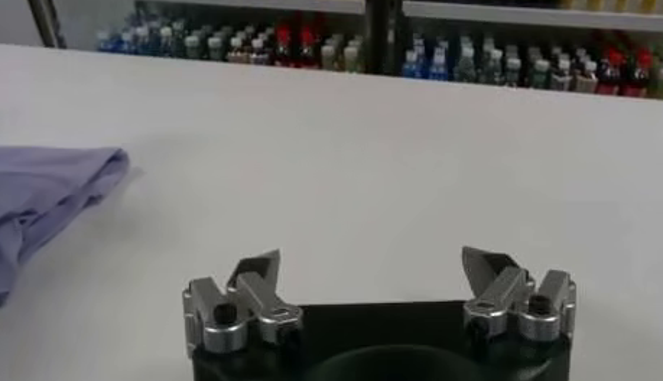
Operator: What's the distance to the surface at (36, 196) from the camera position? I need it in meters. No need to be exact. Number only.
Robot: 0.39
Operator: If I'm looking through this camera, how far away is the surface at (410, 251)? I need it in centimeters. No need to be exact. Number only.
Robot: 35
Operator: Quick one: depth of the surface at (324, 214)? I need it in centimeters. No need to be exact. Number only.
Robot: 39
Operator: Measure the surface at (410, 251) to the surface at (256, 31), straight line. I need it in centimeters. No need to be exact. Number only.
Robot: 144
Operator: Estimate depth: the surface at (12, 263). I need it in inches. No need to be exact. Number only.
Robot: 13
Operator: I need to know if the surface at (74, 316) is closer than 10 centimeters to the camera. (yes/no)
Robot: No.
